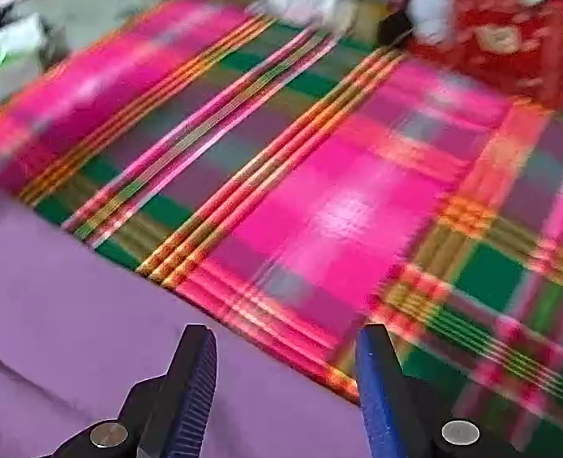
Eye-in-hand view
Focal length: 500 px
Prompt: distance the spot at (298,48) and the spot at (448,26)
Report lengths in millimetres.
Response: Somewhere around 695 mm.

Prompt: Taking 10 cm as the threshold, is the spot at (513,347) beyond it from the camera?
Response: Yes

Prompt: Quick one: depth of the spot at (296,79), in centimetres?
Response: Close to 40.8 cm.

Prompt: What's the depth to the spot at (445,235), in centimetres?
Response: Its depth is about 29.4 cm.

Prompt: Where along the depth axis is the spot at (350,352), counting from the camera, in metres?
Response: Approximately 0.255 m.

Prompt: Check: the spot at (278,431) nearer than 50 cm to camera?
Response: Yes

